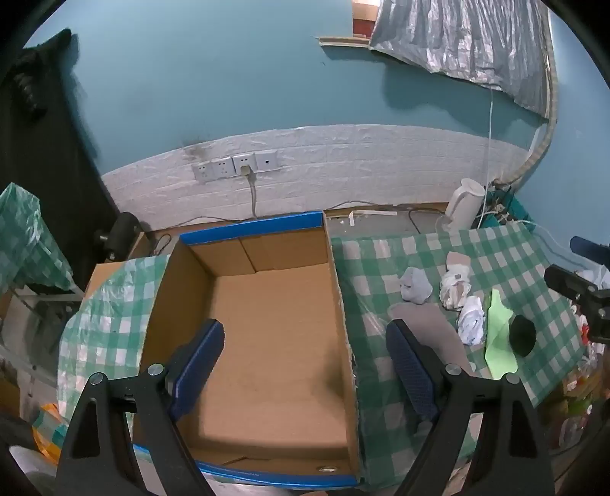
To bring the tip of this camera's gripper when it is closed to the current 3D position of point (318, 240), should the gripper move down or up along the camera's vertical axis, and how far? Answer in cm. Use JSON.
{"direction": "up", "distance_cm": 5.8}

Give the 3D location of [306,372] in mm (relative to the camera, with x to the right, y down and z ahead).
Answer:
(4, 151, 279)

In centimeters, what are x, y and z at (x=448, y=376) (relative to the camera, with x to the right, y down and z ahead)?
(5.1, 4.2, 6.3)

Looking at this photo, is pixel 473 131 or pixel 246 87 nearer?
pixel 246 87

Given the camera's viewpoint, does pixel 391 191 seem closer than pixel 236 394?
No

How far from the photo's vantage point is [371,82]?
58.3cm

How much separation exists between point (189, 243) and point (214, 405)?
0.803 feet

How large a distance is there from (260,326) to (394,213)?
2.886 ft

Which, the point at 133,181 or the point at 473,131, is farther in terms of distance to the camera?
the point at 133,181

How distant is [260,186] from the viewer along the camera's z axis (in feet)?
2.920

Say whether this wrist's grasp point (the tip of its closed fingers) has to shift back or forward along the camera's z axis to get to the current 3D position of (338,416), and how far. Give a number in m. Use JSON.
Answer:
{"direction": "forward", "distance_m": 0.106}

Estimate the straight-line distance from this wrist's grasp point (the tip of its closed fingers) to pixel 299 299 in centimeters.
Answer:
22.4

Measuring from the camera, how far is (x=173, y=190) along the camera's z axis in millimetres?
851

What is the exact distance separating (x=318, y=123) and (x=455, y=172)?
660mm

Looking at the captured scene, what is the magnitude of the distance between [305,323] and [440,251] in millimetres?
295

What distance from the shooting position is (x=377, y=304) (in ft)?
1.118

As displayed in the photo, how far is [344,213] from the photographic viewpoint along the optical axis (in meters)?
1.007

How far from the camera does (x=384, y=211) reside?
3.289ft

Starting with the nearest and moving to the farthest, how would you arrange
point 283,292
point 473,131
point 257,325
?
point 257,325
point 283,292
point 473,131

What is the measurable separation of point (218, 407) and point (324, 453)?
0.153m

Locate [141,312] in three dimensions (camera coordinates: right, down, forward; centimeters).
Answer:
(-31.4, 10.8, 36.5)

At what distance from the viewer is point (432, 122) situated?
2.229ft

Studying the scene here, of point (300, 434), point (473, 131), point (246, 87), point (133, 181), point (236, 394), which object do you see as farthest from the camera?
point (133, 181)

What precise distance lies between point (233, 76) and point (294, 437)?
874 millimetres

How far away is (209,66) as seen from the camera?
50.3 cm

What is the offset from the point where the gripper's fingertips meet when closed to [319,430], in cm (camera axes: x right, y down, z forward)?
(2.0, 17.8, 9.8)

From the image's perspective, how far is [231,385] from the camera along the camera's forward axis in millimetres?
279
